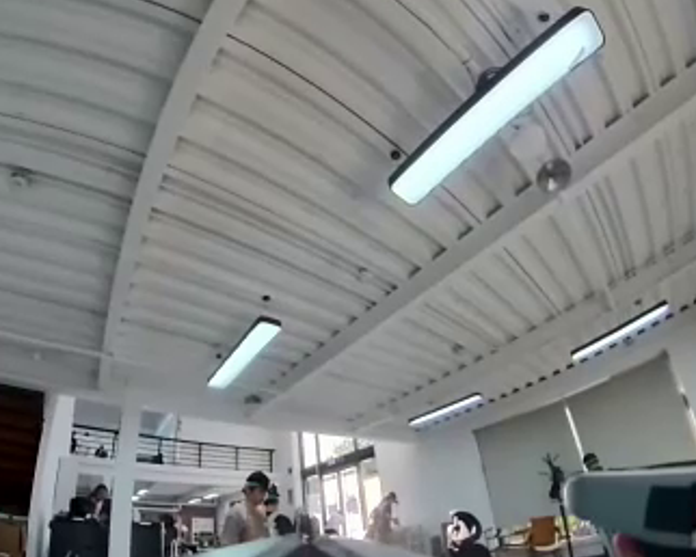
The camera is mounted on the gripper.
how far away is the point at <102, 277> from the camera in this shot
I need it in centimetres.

202 centimetres

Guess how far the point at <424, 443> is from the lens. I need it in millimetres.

5117 millimetres

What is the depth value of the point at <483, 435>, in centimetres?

492 centimetres

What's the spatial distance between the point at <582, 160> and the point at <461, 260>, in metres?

0.99 metres

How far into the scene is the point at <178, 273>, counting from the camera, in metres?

2.15 metres

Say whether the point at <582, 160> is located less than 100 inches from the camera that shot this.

yes

